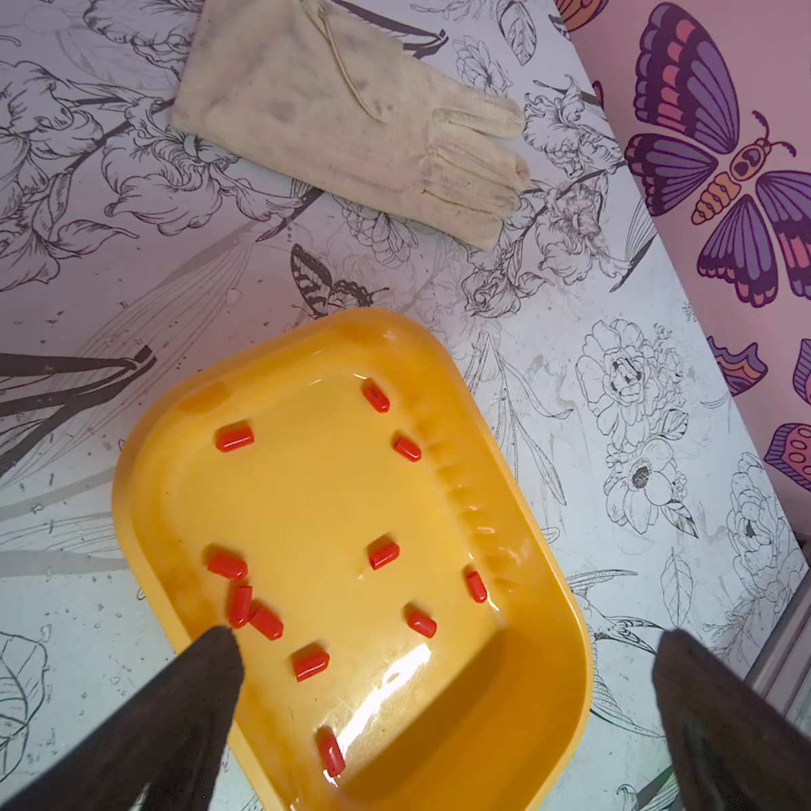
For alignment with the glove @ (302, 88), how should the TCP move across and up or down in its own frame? left by 9.9 centimetres, up by 12.4 centimetres
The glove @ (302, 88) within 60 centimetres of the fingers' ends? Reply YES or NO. YES
